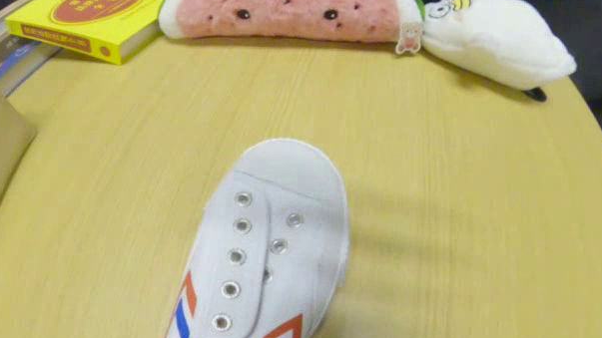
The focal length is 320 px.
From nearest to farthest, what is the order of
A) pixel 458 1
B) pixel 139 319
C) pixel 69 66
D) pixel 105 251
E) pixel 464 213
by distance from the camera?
pixel 139 319, pixel 105 251, pixel 464 213, pixel 458 1, pixel 69 66

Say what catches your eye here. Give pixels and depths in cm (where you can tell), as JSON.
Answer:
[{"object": "pale wooden round table", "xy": [477, 255], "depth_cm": 20.3}, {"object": "bee", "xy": [497, 36], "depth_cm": 26.1}, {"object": "yellow book", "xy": [93, 16]}]

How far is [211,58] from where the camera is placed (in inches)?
13.22

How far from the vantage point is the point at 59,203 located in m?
0.202

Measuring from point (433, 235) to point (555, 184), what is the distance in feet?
0.597

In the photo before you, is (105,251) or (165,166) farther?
(165,166)

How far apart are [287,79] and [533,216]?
278mm

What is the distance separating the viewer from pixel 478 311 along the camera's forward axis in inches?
6.93

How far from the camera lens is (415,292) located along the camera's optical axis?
183mm

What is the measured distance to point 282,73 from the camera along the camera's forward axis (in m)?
0.322

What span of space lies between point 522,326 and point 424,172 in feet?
0.532

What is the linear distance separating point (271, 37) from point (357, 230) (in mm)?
296

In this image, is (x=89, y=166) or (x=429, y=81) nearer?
(x=89, y=166)

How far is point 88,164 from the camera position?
0.753 ft

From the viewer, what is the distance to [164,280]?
17.5 cm

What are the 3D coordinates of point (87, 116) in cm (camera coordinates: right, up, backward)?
(-21.2, 7.2, -26.8)

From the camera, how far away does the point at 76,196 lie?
0.681ft

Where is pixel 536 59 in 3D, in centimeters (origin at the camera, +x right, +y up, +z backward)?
(24.9, 15.4, -25.9)
